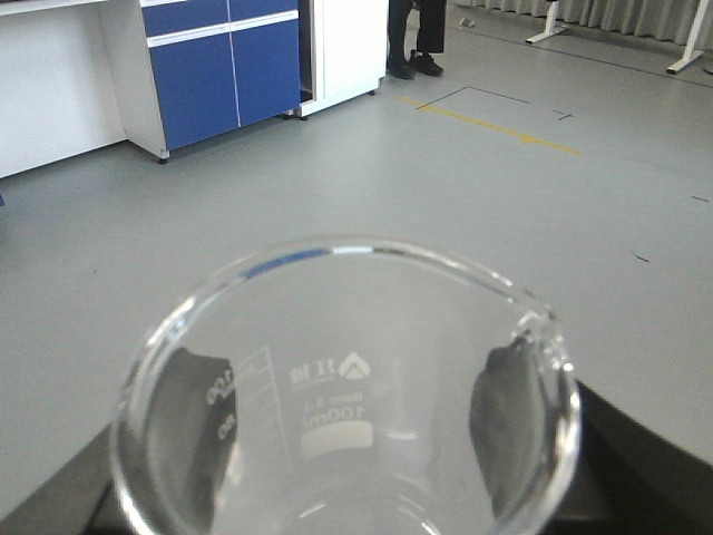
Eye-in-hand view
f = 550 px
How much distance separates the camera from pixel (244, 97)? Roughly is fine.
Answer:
Somewhere near 100 in.
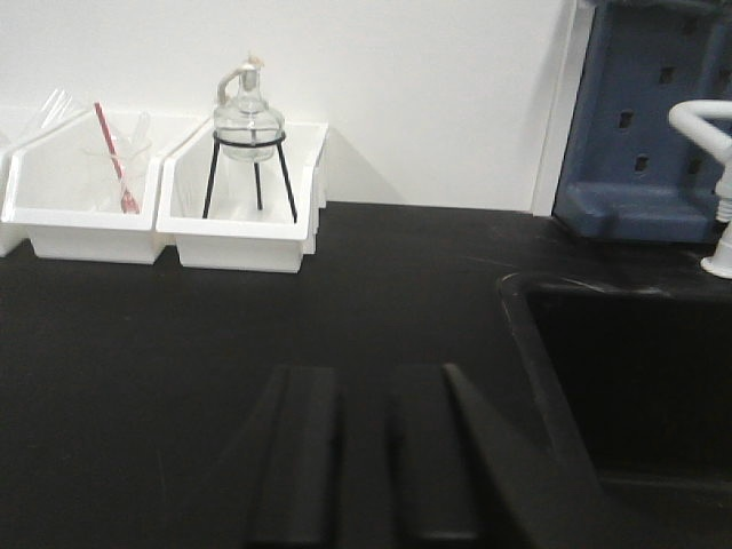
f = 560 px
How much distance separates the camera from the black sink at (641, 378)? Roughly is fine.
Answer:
Somewhere near 27 in.
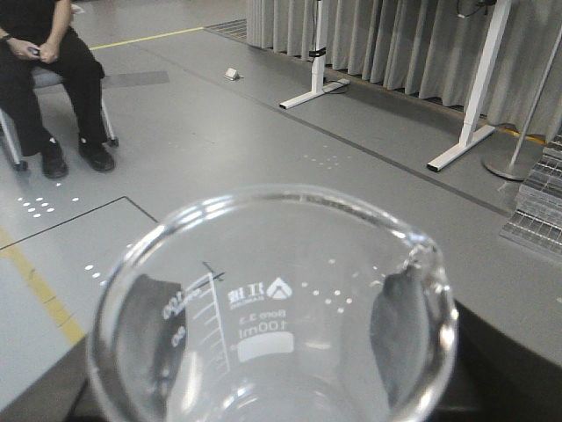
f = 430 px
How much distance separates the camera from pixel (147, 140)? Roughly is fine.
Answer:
Somewhere near 93 in.
